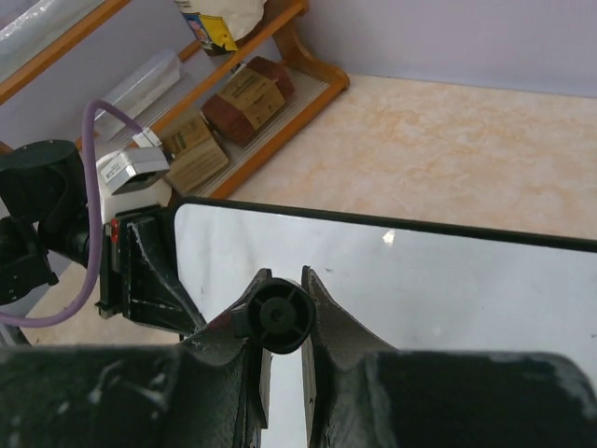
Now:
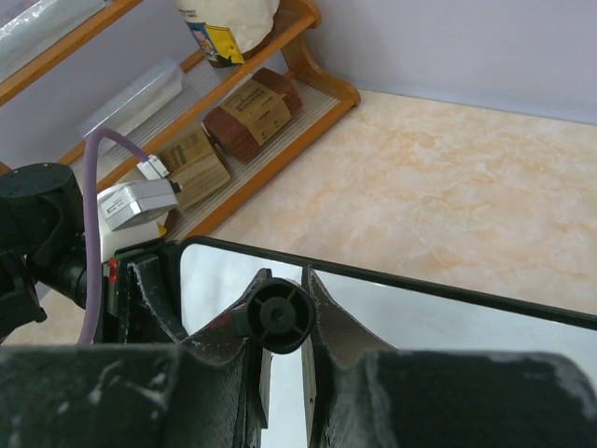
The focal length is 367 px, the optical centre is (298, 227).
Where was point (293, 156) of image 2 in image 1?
[287, 138]
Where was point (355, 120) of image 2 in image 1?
[345, 103]
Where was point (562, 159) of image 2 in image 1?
[536, 128]
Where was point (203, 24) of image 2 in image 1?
[198, 14]
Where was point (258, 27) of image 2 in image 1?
[250, 15]
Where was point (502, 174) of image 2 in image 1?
[481, 144]
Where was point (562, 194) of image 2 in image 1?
[536, 160]
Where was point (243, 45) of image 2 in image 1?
[236, 33]
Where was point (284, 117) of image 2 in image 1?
[277, 102]
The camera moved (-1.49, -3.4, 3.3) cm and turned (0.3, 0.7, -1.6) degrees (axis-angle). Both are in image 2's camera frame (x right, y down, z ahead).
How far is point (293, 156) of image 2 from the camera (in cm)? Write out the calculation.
Match in image 1: (287, 138)
Lens distortion: small
Without the rotation = (287, 138) rotated by (-0.3, -0.7, 1.6) degrees = (285, 140)
Parallax in y = 140 − 156 = -16 px
Pixels from centre = 140 − 227 = -87 px
Depth = (focal length × move down − pixels from centre × move ahead) / parallax = (367 × (-3.4) − (-87) × 3.3) / (-16) = (-1247.8 − (-287.1)) / (-16) = -960.7 / (-16) = 60.0 cm
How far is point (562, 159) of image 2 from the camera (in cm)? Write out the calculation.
Match in image 1: (536, 128)
Lens distortion: small
Without the rotation = (536, 128) rotated by (-0.3, -0.7, 1.6) degrees = (532, 137)
Parallax in x = 532 − 562 = -30 px
Pixels from centre = 532 − 298 = 234 px
Depth = (focal length × move right − pixels from centre × move ahead) / parallax = (367 × (-1.49) − 234 × 3.3) / (-30) = (-546.83 − 772.2) / (-30) = -1319.03 / (-30) = 44.0 cm
